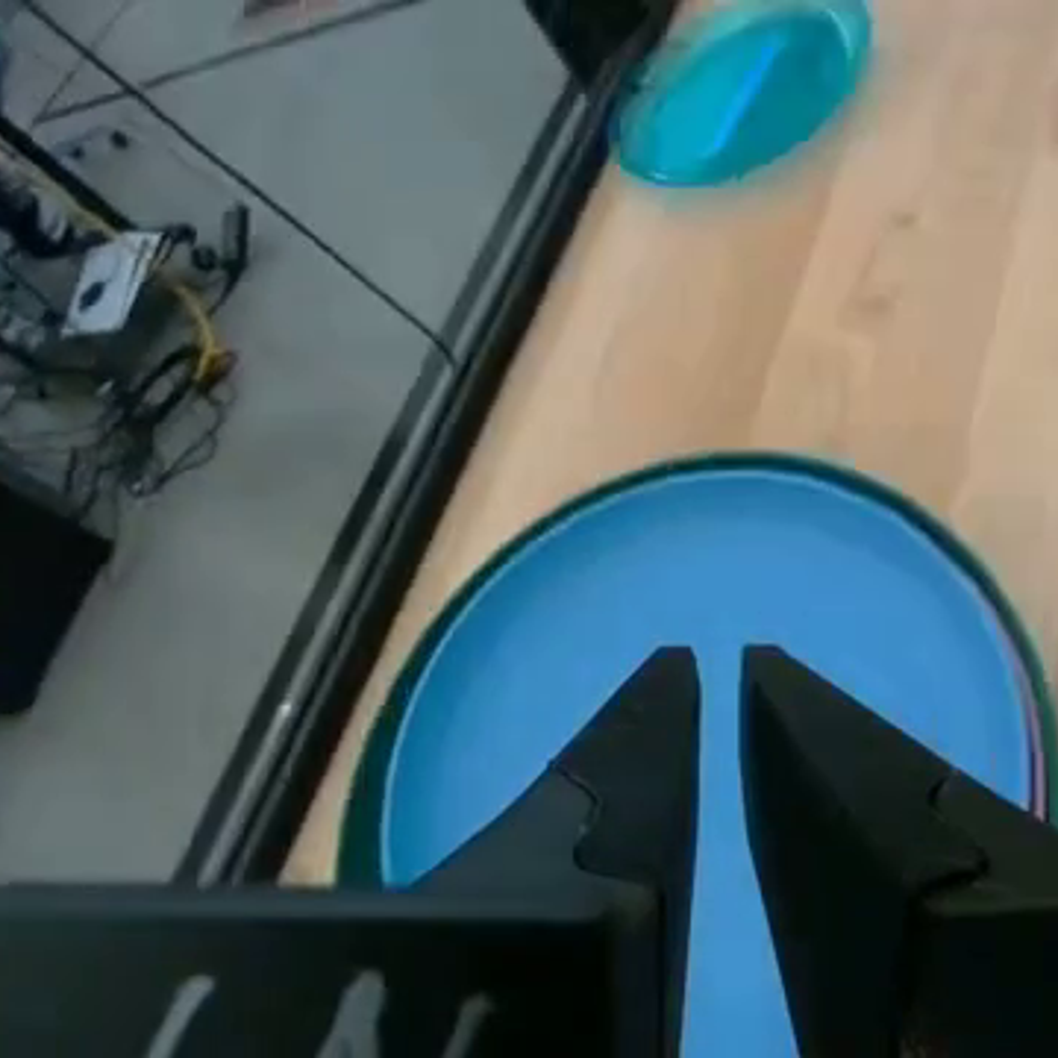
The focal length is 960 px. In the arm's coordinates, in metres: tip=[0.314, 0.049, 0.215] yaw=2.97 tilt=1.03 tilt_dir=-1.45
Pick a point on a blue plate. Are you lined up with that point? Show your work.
Blue plate: at (692, 601)
Going straight down, the gripper lands at: (997, 1002)
Error right in the picture ≈ -0.068 m
Error up in the picture ≈ 0.124 m
Picture right, in the arm's axes = (cos(yaw), sin(yaw)) = (cos(2.97), sin(2.97)) = (-0.985, 0.171)
Picture up, in the arm's axes = (-sin(yaw), cos(yaw)) = (-0.171, -0.985)
Move = error right × picture right + error up × picture up = -0.068 × (-0.985, 0.171) + 0.124 × (-0.171, -0.985) = (0.046, -0.134) m
New position = tip + move = (0.314, 0.049) + (0.046, -0.134) = (0.360, -0.085) m
Length of the move = √(0.046² + (-0.134)²) = 0.142 m
Lined up (within 0.02 m)? 0.142 ≥ 0.02, so no
